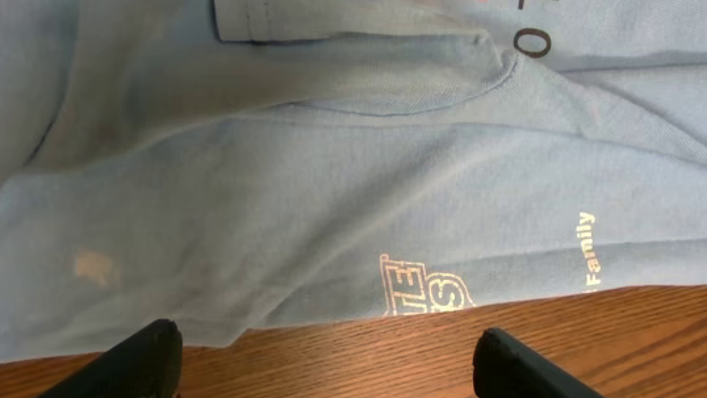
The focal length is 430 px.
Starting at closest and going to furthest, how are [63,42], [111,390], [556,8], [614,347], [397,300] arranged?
[111,390] < [63,42] < [556,8] < [397,300] < [614,347]

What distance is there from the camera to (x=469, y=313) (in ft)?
0.652

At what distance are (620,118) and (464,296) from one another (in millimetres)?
94

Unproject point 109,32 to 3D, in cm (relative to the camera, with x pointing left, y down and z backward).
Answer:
(7.9, -5.4, -13.2)

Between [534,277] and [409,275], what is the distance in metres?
0.055

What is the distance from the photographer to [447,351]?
203mm

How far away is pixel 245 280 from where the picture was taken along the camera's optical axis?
0.559ft

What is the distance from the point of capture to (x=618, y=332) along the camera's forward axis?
21.7 centimetres

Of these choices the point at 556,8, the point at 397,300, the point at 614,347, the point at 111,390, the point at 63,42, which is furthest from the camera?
the point at 614,347

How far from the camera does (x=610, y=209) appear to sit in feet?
0.615

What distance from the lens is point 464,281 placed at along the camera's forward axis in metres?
0.184

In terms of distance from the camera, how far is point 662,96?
6.81 inches

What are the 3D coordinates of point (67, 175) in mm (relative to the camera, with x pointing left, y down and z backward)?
(101, -8, -145)

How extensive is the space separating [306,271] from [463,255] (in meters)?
0.066

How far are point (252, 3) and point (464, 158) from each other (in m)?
0.095

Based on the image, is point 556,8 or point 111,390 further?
point 556,8

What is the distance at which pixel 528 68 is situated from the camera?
16.1 cm

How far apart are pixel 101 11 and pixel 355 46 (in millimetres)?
83

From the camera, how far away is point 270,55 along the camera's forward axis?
0.143 m

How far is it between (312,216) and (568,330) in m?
0.140

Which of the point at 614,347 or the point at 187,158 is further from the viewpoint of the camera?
the point at 614,347

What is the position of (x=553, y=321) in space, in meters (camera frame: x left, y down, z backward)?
(-0.095, 0.058, -0.208)

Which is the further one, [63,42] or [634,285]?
[634,285]
